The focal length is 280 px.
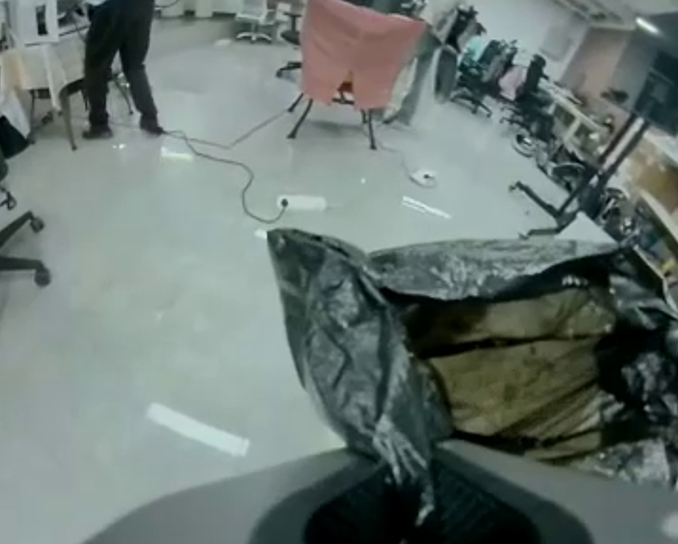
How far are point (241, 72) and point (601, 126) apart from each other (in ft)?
15.24

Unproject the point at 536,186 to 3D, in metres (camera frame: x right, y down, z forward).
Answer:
(1.891, -0.896, 2.336)

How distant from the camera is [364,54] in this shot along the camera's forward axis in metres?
1.39

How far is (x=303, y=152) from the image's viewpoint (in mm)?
1765

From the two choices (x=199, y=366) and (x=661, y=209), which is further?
(x=661, y=209)

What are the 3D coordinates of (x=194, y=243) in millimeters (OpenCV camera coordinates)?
(-588, -120, 1150)

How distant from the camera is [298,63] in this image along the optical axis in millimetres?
2878

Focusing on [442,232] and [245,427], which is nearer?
[245,427]

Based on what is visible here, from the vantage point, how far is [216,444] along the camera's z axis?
701mm

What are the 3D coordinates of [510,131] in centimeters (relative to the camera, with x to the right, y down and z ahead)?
(238.9, -213.8, 350.1)

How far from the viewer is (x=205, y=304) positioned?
3.217ft

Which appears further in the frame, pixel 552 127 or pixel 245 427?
pixel 552 127

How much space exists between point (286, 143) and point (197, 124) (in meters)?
0.66

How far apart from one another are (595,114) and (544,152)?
1.65 metres

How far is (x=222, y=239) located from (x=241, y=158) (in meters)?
0.67

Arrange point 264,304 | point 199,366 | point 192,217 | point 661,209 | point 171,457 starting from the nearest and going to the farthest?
point 171,457
point 199,366
point 264,304
point 192,217
point 661,209

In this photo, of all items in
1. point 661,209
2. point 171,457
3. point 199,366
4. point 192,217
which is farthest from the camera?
point 661,209

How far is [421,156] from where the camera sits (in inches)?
81.93

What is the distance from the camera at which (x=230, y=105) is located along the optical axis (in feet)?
6.97

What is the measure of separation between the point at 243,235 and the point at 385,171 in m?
1.02

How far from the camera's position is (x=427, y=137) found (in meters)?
2.39

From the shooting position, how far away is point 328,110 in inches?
91.68

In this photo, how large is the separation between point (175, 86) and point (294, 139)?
1549 mm
